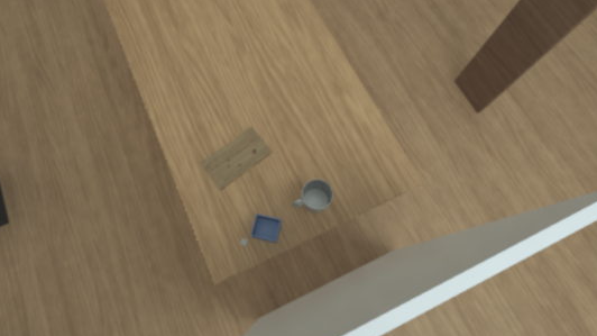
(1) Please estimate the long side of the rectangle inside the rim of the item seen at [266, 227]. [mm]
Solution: Around 69 millimetres
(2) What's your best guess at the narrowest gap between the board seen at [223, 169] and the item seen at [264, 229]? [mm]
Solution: Around 138 millimetres
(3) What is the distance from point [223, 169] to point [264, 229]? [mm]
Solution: Around 235 millimetres
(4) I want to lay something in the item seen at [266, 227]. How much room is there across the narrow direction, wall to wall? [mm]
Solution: Around 59 millimetres
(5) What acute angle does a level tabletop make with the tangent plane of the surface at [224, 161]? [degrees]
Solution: Around 1 degree
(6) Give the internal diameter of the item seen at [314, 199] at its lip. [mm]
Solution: Around 87 millimetres
